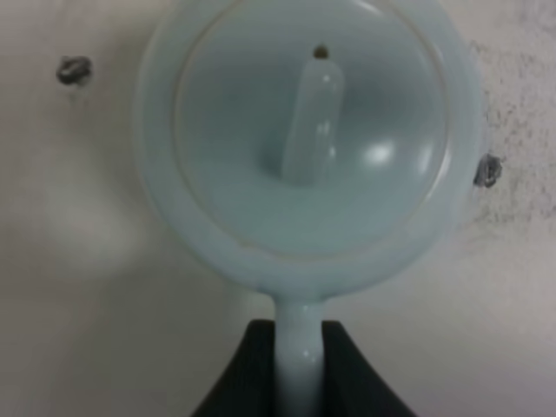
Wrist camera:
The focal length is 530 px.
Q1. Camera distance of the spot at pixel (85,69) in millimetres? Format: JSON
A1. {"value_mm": 184}

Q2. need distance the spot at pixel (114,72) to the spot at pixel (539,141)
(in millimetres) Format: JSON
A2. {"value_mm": 150}

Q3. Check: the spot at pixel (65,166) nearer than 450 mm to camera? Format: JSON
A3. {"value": true}

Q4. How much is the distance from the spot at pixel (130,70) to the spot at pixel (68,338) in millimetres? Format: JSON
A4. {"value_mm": 95}

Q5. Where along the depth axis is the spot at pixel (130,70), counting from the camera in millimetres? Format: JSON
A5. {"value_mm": 183}

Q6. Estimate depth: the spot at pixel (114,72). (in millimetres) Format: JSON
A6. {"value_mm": 184}

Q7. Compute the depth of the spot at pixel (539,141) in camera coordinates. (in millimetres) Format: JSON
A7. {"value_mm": 188}

